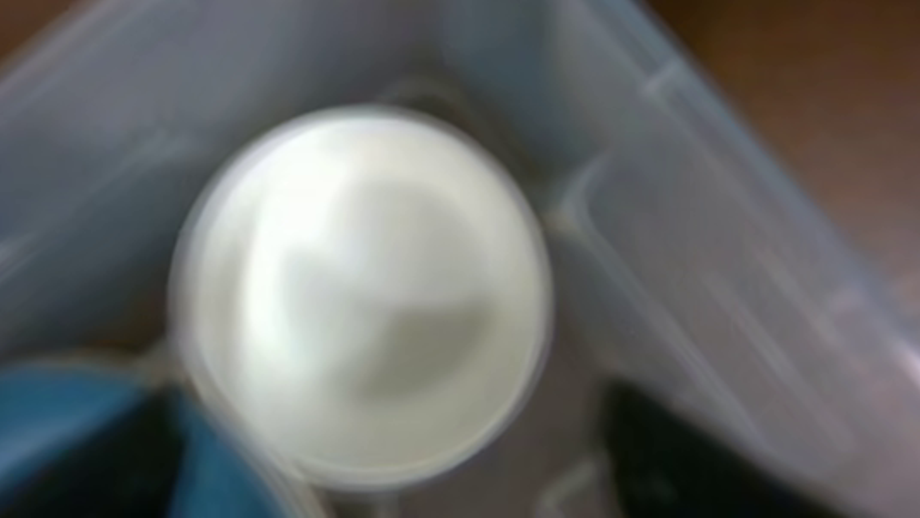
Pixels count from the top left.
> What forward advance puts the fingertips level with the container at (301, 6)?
Around 8.0 in forward.
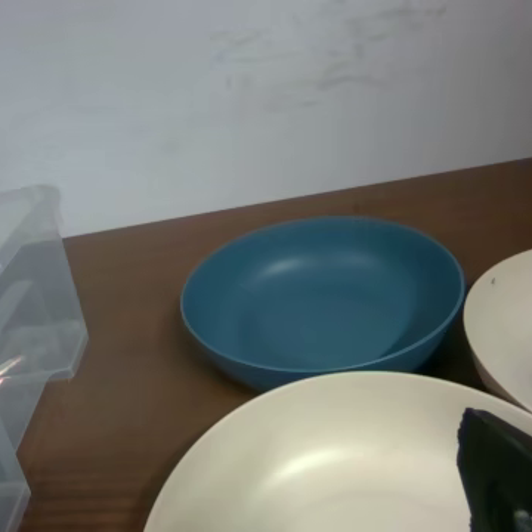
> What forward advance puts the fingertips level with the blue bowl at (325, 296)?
Around 11.5 in forward.
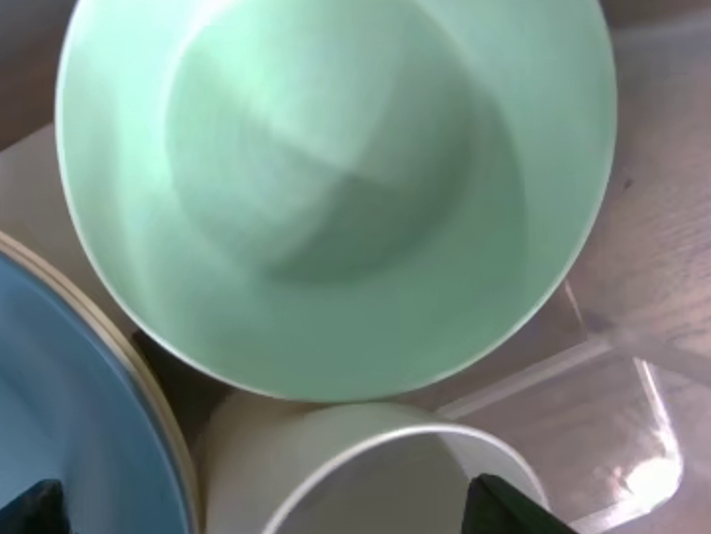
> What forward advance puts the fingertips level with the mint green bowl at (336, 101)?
Around 4.5 in forward.
